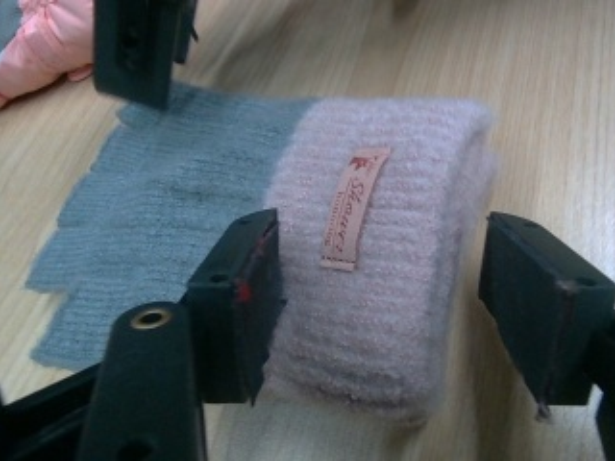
What's the length of the vector from point x=458, y=256 to the pale pink cuff at x=389, y=289? around 1.8 cm
point x=241, y=52 or point x=458, y=256 nearer to camera point x=458, y=256
What distance separates point x=22, y=37 from point x=241, y=52? around 11.8 cm
Estimate depth: the pale pink cuff at x=389, y=289. around 9.9 cm
Compared with point x=22, y=37, is point x=519, y=196 closer to the camera? (Y/N) Y
I want to know how far point x=548, y=212 is from the camera. around 11.3 cm
What's the camera depth reading for point x=133, y=214? around 16.3 cm
